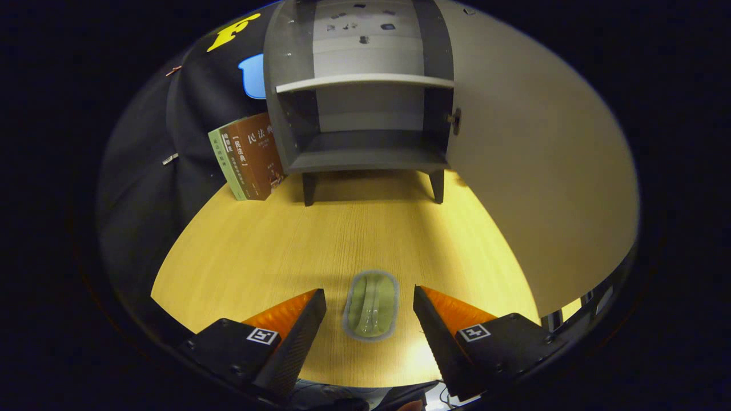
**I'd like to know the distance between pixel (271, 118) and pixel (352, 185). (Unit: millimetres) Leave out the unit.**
323

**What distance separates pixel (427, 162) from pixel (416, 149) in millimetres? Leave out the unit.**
88

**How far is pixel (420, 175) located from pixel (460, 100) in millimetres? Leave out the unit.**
359

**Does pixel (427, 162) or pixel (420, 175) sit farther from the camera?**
pixel (420, 175)

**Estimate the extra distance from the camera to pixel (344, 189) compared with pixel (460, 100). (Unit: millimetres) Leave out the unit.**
284

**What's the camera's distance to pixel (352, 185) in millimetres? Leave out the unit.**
550

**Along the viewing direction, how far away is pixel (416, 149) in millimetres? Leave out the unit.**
450

